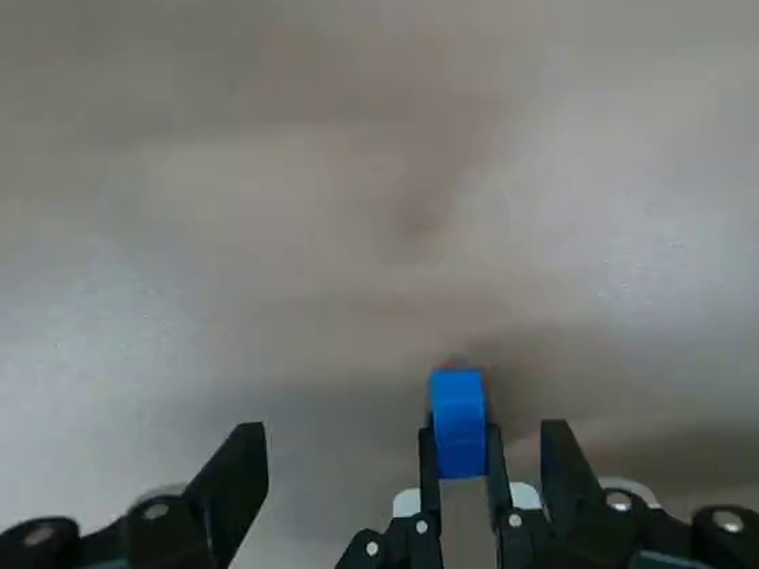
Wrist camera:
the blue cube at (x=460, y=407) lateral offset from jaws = Right: 1.7 cm.
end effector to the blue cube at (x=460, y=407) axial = 3.1 cm.
